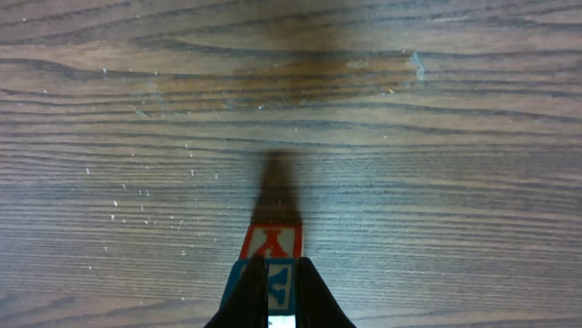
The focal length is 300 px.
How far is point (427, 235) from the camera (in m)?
0.16
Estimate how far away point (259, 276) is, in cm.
7.7
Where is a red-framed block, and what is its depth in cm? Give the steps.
Pixel: (274, 240)
Opposite edges: (245, 241), (302, 241)
Size in pixels = 302 − 245 = 57 px
Real size ≈ 2.9 cm
Depth = focal length × real size ÷ size in pixels = 300 × 2.9 ÷ 57 = 15.3 cm
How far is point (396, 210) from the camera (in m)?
0.15
